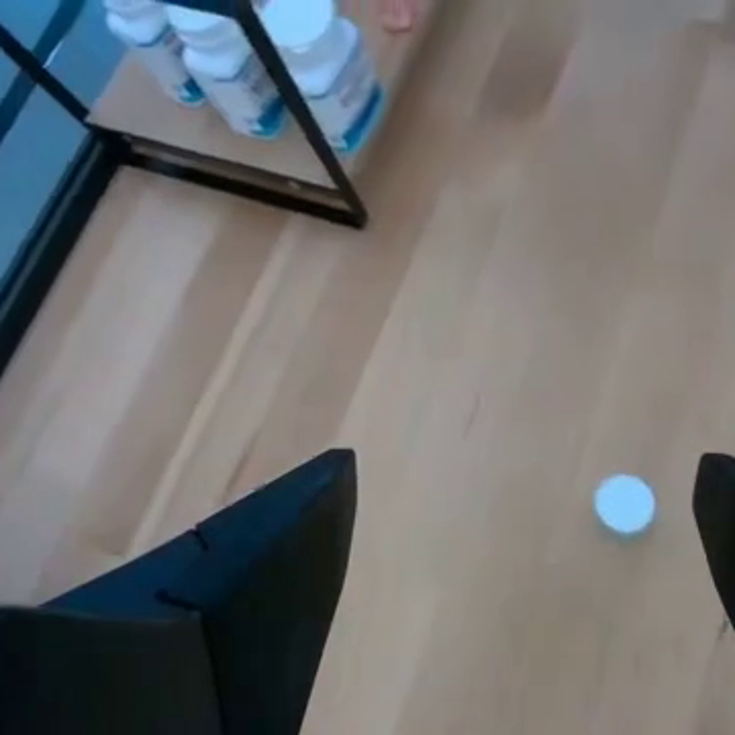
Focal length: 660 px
check: width of the white cap at (627, 503) < 6cm? Return JSON. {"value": true}
Say the depth of the white cap at (627, 503). Use cm. Return JSON. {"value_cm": 30.5}
